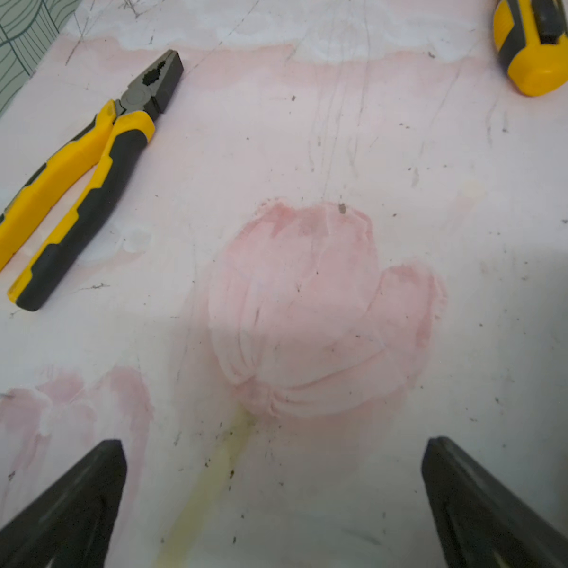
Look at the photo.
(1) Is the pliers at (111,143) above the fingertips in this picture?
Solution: Yes.
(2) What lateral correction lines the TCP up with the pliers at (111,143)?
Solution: Roughly 9.7 cm left.
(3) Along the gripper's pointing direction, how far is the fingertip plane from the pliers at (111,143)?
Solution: About 14.1 cm, forward only.
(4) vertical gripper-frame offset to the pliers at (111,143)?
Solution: Go 6.9 cm up.
